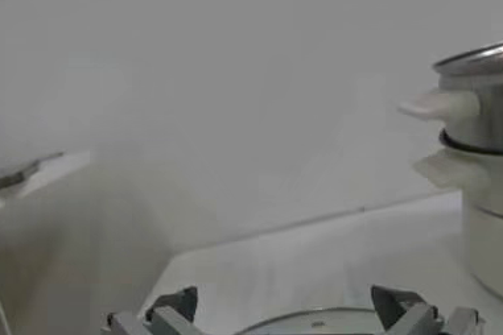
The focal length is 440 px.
Input: Judging by the image, how wide do you think the handle @ [450, 170] is (cm)? Format: JSON
Output: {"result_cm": 2.9}
